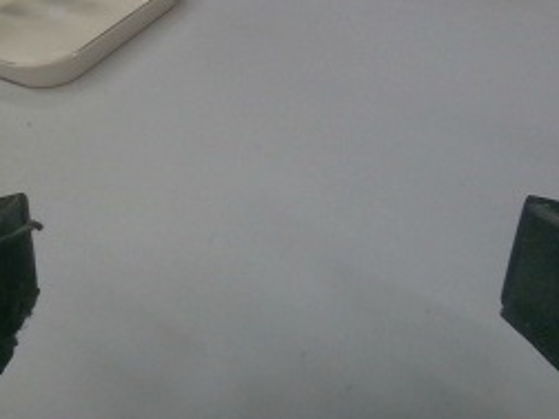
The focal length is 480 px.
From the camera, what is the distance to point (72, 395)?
0.143m

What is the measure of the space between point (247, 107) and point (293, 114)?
24 millimetres

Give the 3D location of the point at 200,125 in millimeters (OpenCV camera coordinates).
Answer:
(-39, -41, 233)

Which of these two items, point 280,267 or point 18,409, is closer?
point 18,409

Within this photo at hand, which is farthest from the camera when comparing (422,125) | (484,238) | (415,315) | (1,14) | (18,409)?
(1,14)

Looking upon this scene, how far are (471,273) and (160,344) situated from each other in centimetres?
11.2

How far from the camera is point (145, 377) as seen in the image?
0.486 ft

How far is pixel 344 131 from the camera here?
0.233 meters

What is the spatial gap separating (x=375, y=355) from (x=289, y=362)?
0.090 ft

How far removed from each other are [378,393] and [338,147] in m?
0.112

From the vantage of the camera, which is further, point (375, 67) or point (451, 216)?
point (375, 67)

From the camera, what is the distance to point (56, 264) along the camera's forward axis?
0.570 feet

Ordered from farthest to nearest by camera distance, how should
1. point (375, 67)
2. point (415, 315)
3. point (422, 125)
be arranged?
1. point (375, 67)
2. point (422, 125)
3. point (415, 315)

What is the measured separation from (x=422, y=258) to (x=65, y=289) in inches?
5.14

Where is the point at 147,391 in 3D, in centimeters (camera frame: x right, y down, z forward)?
(-4.0, 5.5, 14.6)

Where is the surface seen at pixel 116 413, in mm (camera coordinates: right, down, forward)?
(-48, 61, 141)

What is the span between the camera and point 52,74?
0.239m

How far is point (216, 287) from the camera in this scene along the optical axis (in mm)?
172

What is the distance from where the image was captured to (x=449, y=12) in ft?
1.053

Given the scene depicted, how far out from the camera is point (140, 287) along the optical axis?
17.0 centimetres

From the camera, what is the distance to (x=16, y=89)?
247 millimetres

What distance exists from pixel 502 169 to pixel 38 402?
201 millimetres

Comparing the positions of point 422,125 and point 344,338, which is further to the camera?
point 422,125
